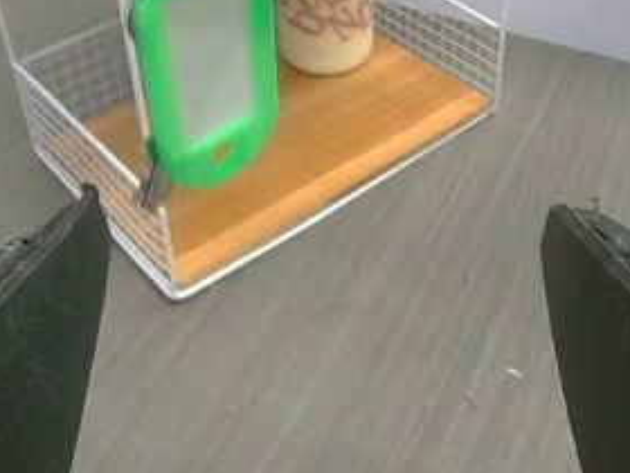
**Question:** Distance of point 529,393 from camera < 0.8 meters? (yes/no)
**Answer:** yes

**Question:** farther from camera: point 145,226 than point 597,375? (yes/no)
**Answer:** yes

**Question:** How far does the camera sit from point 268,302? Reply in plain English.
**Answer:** Estimated at 0.562 meters.

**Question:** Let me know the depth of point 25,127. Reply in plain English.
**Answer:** The depth is 0.693 meters.

